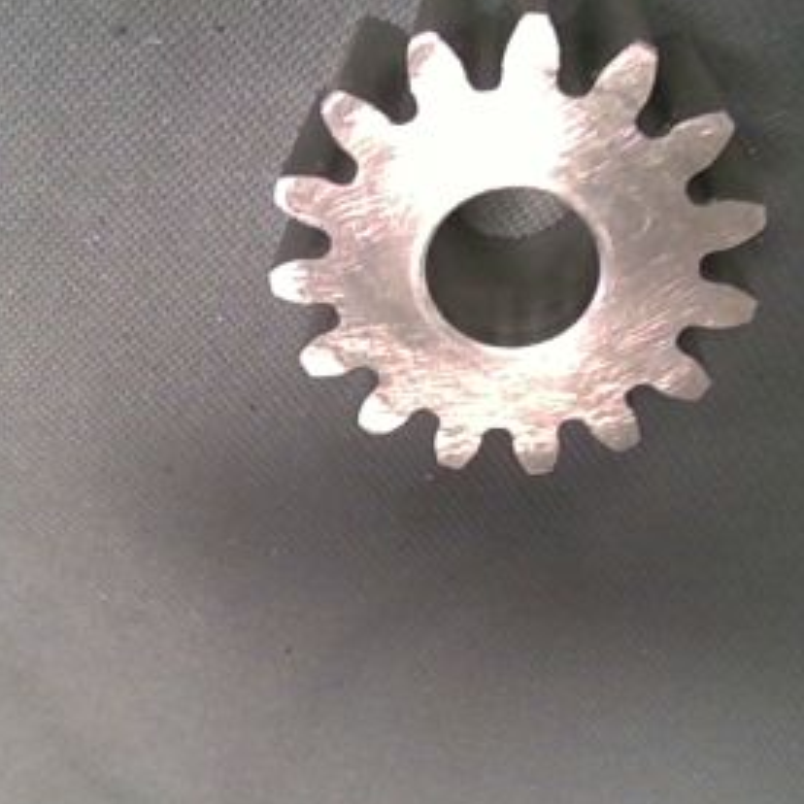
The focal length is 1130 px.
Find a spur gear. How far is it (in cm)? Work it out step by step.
Position in the image: (511, 333)
Edges: (360, 93), (704, 390)
Size in the image = sqrt((704 - 360)**2 + (390 - 93)**2) = 454 px
True size ~ 4.0 cm
Distance from the camera = focal length * true size / size in the image = 1130 * 4.0 / 454 = 10.0 cm
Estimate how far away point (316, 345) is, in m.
0.10
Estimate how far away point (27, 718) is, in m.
0.17
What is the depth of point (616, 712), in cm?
15.9
